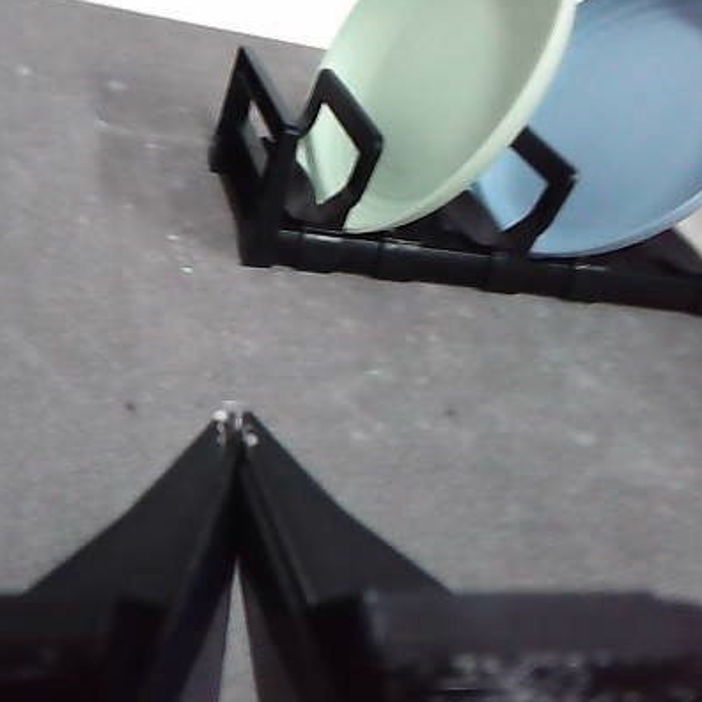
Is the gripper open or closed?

Closed, fingertips together

Tell me whether the green plate at <447, 54> is above or below the gripper axis in the wrist view, and how far. Answer in cm. Leave out the unit. Positive means down.

-3.0

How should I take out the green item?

Grip it by its exposed rim and lift it gently up out of its slot, without bumping the blue one beside it.

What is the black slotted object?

A dish rack

Please tell me how far I should go up or down in the gripper's frame to center on the blue plate at <647, 100>. Answer in cm. Leave out the unit. Use signs: + is down.

-0.2

Relative to my gripper, is the blue plate at <647, 100> on the left or the right?

right

need to line the fingers up with the green plate at <447, 54>, which way, left or right?

right

